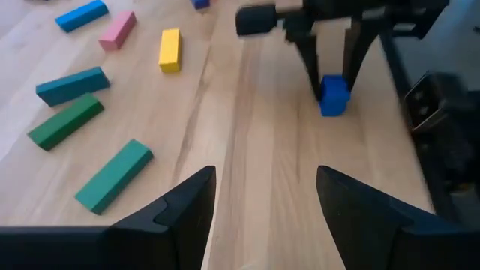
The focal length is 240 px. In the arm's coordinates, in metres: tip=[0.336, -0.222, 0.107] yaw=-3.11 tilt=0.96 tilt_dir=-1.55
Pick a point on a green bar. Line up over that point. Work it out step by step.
Green bar: pixel (109, 182)
Going straight down, the gripper lands at: (252, 237)
Gap right in the image: about -0.130 m
Gap up in the image: about 0.044 m
Image right, in the arm's axes = (cos(yaw), sin(yaw)) = (cos(-3.11), sin(-3.11)) = (-1.000, -0.032)
Image up, in the arm's axes = (-sin(yaw), cos(yaw)) = (0.032, -1.000)
Move = gap right * image right + gap up * image up = -0.130 * (-1.000, -0.032) + 0.044 * (0.032, -1.000) = (0.131, -0.040) m
Target = tip + move = (0.336, -0.222) + (0.131, -0.040) = (0.467, -0.262) m
Length of the move = sqrt(0.131^2 + (-0.040)^2) = 0.137 m
Lined up to begin with (within 0.02 m)? 0.137 >= 0.02, so no
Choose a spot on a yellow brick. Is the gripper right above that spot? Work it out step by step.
Yellow brick: pixel (170, 45)
Going straight down, the gripper lands at: (252, 237)
Gap right in the image: about -0.104 m
Gap up in the image: about 0.240 m
Image right, in the arm's axes = (cos(yaw), sin(yaw)) = (cos(-3.11), sin(-3.11)) = (-1.000, -0.032)
Image up, in the arm's axes = (-sin(yaw), cos(yaw)) = (0.032, -1.000)
Move = gap right * image right + gap up * image up = -0.104 * (-1.000, -0.032) + 0.240 * (0.032, -1.000) = (0.112, -0.237) m
Target = tip + move = (0.336, -0.222) + (0.112, -0.237) = (0.448, -0.459) m
Length of the move = sqrt(0.112^2 + (-0.237)^2) = 0.262 m
Lined up (within 0.02 m)? 0.262 >= 0.02, so no
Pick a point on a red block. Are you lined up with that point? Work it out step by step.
Red block: pixel (112, 40)
Going straight down, the gripper lands at: (252, 237)
Gap right in the image: about -0.189 m
Gap up in the image: about 0.257 m
Image right, in the arm's axes = (cos(yaw), sin(yaw)) = (cos(-3.11), sin(-3.11)) = (-1.000, -0.032)
Image up, in the arm's axes = (-sin(yaw), cos(yaw)) = (0.032, -1.000)
Move = gap right * image right + gap up * image up = -0.189 * (-1.000, -0.032) + 0.257 * (0.032, -1.000) = (0.197, -0.251) m
Target = tip + move = (0.336, -0.222) + (0.197, -0.251) = (0.533, -0.473) m
Length of the move = sqrt(0.197^2 + (-0.251)^2) = 0.319 m
Lined up (within 0.02 m)? 0.319 >= 0.02, so no
